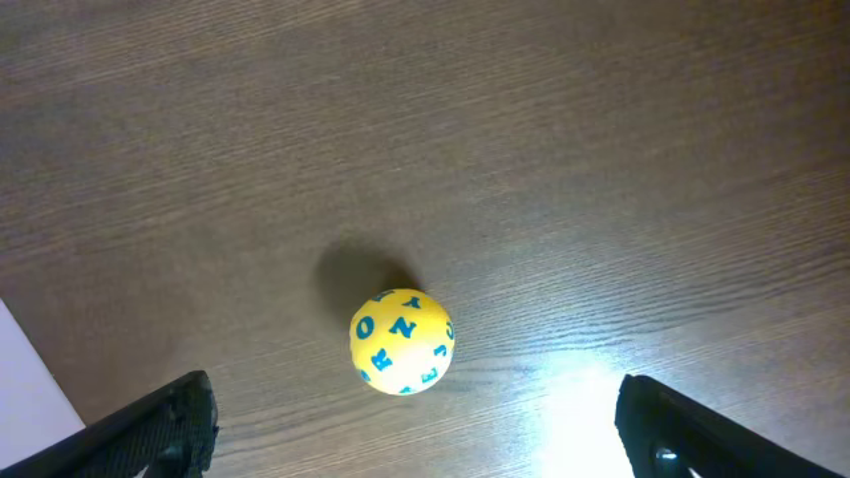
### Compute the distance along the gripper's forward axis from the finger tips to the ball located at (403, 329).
130 mm

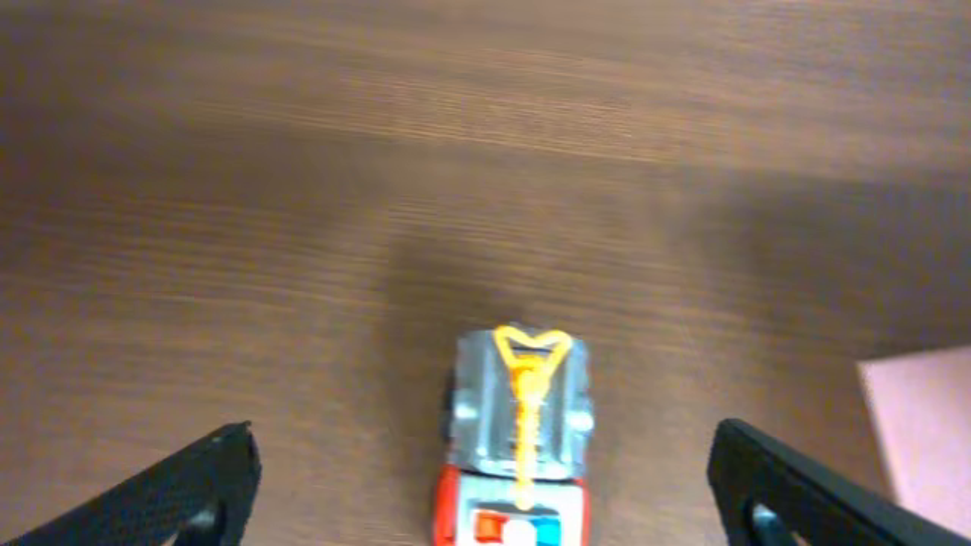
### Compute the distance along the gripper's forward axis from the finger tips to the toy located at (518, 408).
58 mm

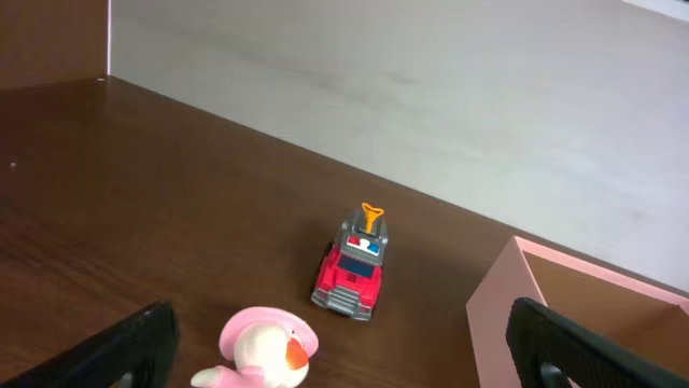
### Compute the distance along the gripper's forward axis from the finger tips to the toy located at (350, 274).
179 mm

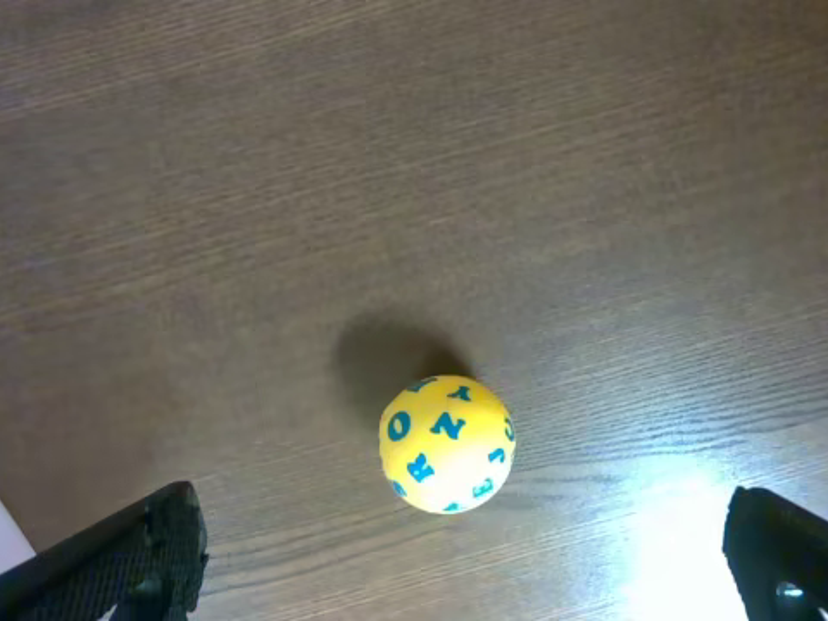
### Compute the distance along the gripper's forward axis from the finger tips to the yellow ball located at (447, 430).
130 mm

